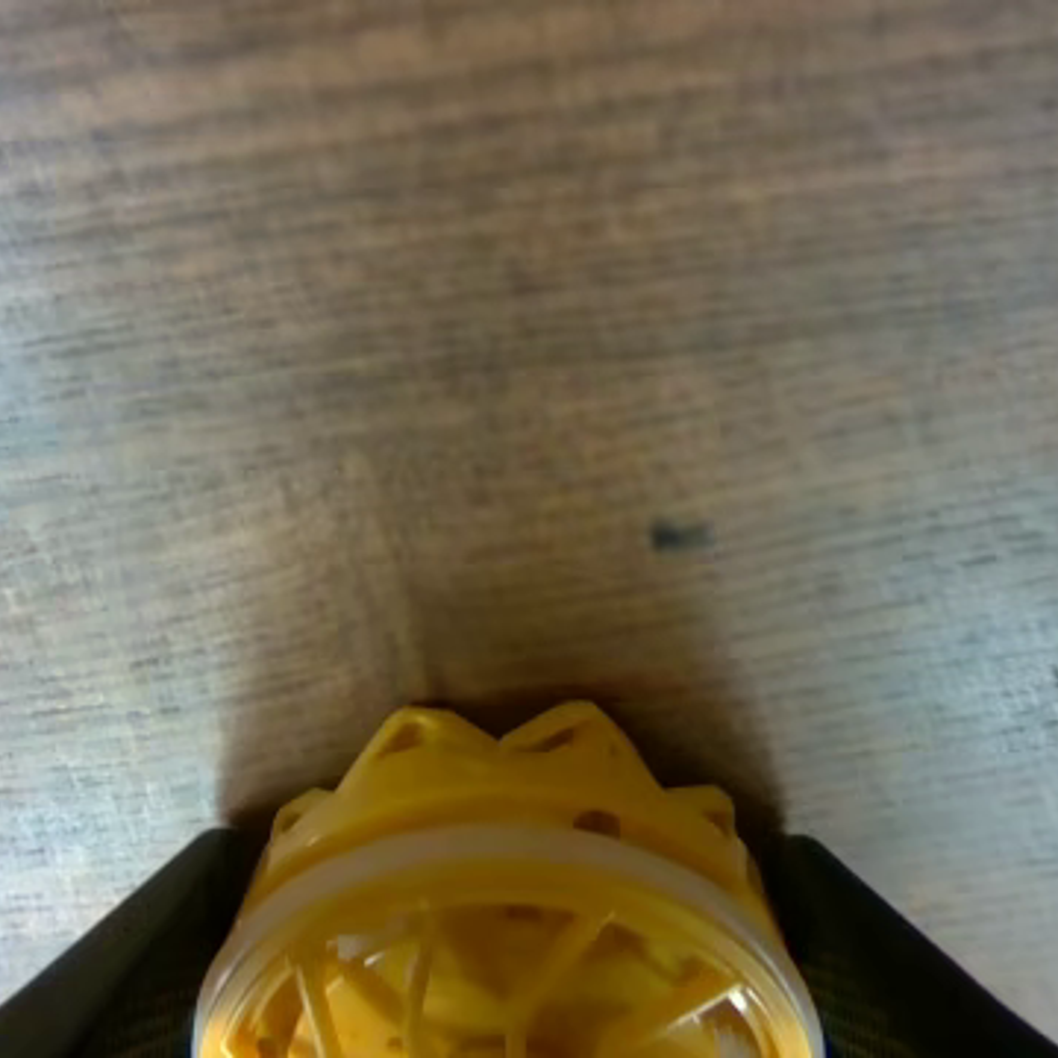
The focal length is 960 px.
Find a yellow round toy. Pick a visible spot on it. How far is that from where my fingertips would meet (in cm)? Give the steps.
Where the fingertips would meet: pixel (515, 875), depth ≈ 9.5 cm
Yellow round toy: pixel (504, 909), depth ≈ 7.2 cm
Ahead = object depth - fingertip depth = 7.2 - 9.5 = -2.3 cm
Right of the fingertips ≈ -0.1 cm
Down from the fingertips ≈ -0.6 cm
Distance = √(ahead² + right² + down²) = √((-2.3)² + (-0.1)² + (-0.6)²) = 2.4 cm
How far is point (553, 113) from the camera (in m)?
0.072
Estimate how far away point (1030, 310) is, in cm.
7.8
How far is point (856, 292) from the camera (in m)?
0.078
